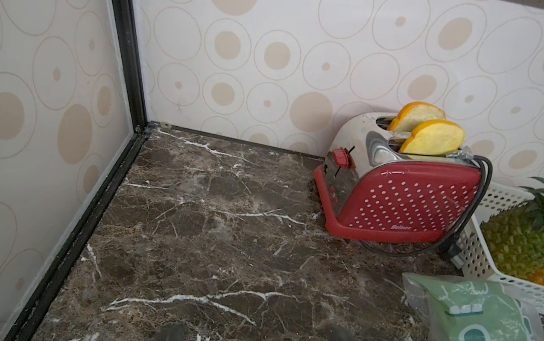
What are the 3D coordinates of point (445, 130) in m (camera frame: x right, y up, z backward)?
(0.298, 0.064, -0.523)

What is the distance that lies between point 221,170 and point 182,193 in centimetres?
10.9

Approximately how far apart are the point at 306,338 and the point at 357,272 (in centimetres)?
16.4

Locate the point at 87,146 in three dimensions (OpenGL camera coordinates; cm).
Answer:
(-37.5, 4.4, -55.7)

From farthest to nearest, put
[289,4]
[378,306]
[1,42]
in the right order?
[289,4], [378,306], [1,42]

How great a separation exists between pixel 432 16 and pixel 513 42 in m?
0.18

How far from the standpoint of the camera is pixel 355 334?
0.47 metres

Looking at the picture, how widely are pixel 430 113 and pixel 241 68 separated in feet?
1.31

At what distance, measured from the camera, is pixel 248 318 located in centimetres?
45.4

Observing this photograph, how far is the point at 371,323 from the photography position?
1.623 feet

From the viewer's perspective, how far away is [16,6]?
13.76 inches

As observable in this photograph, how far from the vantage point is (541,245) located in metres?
0.53

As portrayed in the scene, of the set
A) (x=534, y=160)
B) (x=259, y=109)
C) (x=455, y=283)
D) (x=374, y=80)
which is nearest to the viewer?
(x=455, y=283)

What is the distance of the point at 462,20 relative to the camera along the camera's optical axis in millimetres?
591

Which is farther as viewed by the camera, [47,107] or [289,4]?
[289,4]

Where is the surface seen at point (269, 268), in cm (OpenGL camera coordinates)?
(-0.7, -16.8, -52.2)

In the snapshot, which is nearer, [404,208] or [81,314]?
[81,314]

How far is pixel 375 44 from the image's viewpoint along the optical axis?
24.69 inches

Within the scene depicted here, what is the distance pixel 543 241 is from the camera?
0.52 m

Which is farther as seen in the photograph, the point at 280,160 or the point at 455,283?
the point at 280,160

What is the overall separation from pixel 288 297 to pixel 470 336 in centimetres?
28.6

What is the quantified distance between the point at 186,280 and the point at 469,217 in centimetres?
54.1

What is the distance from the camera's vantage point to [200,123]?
0.77 m
